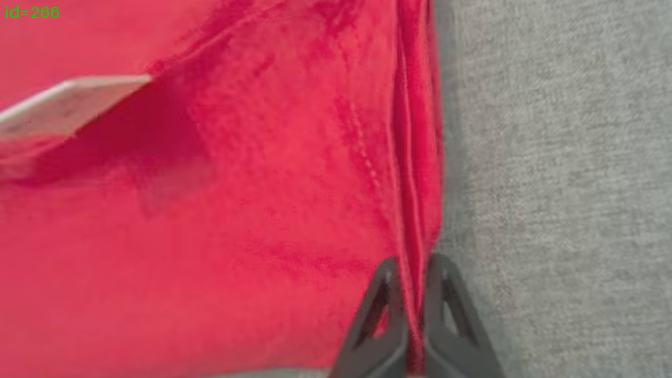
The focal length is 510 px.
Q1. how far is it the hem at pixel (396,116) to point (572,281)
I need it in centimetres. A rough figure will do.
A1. 6 cm

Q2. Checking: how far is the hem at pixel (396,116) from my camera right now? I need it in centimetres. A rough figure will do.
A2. 13 cm

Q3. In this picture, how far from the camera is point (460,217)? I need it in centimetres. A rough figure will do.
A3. 12 cm

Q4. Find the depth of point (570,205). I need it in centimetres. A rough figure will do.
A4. 11 cm

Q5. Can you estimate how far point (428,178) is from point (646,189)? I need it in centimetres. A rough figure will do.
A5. 5 cm

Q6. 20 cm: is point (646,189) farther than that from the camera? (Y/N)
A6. N

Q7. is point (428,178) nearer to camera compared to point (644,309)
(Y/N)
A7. N

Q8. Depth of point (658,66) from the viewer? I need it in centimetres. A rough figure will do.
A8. 11 cm

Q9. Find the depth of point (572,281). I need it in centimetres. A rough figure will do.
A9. 11 cm

